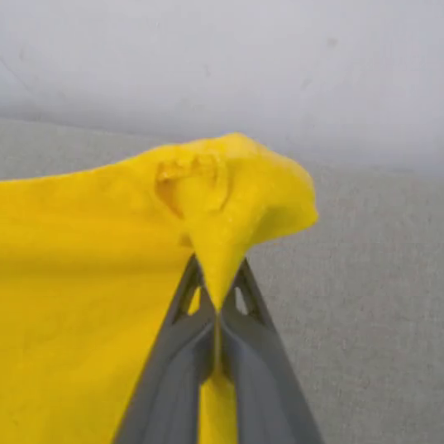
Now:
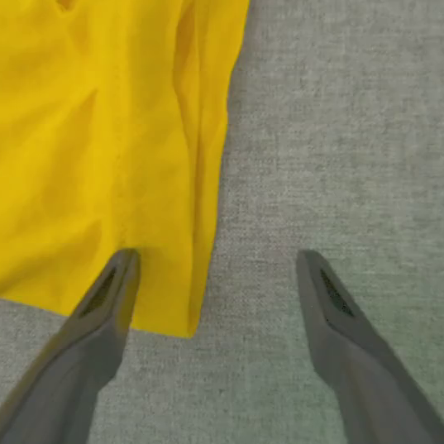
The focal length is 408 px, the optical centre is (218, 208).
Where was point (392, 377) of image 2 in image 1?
on the gripper
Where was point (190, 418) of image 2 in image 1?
out of view
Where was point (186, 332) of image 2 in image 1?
out of view
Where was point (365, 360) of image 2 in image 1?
on the gripper
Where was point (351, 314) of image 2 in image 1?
on the gripper
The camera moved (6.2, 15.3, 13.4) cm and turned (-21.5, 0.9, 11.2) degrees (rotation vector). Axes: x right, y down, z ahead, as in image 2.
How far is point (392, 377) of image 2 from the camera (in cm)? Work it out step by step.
In image 1: it moves with the camera, so can't triangulate
Depth ≈ 6.9 cm
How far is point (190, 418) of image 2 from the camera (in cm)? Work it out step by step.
In image 1: out of view, so can't triangulate
Depth ≈ 11.2 cm
